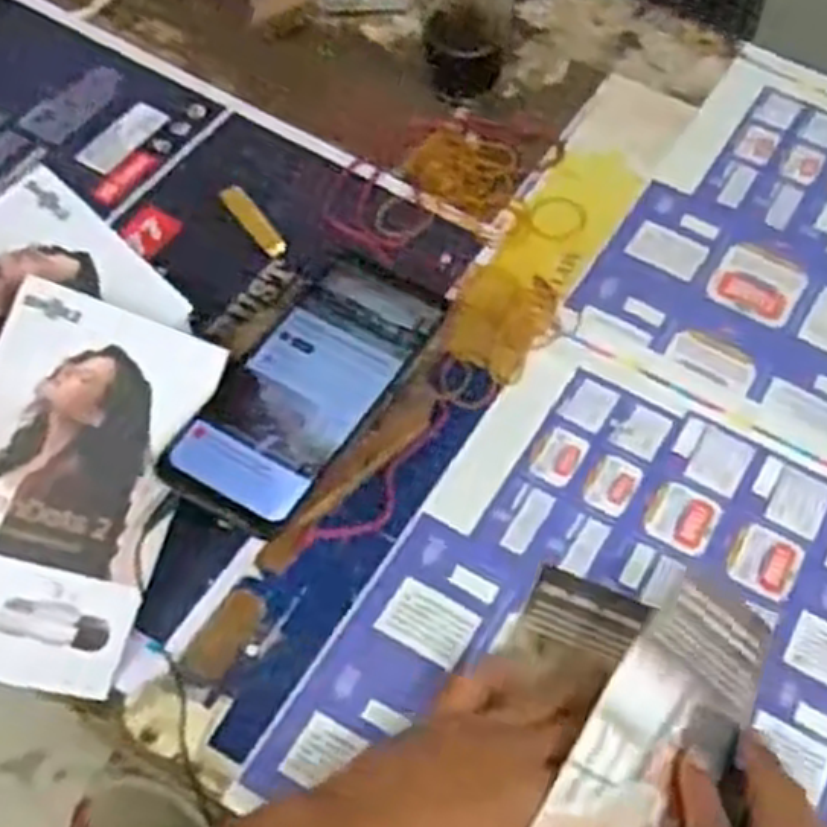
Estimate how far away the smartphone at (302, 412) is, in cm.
56.1
